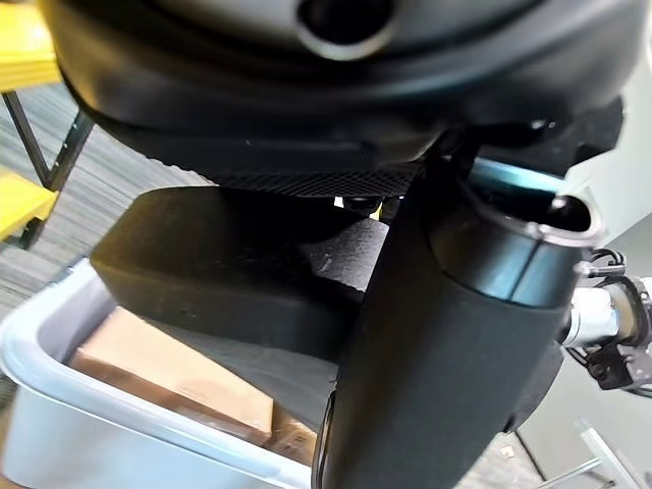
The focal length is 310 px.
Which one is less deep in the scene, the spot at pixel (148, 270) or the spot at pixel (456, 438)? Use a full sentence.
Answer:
Of the spot at pixel (148, 270) and the spot at pixel (456, 438), nearest the camera position is the spot at pixel (456, 438).
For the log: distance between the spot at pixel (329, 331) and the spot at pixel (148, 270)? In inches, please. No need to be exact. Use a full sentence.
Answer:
The spot at pixel (148, 270) lies at a distance from the spot at pixel (329, 331) of about 2 inches.
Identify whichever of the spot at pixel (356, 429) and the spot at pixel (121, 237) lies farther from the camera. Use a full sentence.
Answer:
Of the spot at pixel (356, 429) and the spot at pixel (121, 237), the more distant from the viewpoint is the spot at pixel (121, 237).
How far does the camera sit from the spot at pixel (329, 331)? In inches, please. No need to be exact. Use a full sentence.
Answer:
The camera's distance to the spot at pixel (329, 331) comes out to 3 inches.
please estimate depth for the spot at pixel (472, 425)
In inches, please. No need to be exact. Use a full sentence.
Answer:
The picture puts the spot at pixel (472, 425) at a depth of 3 inches.
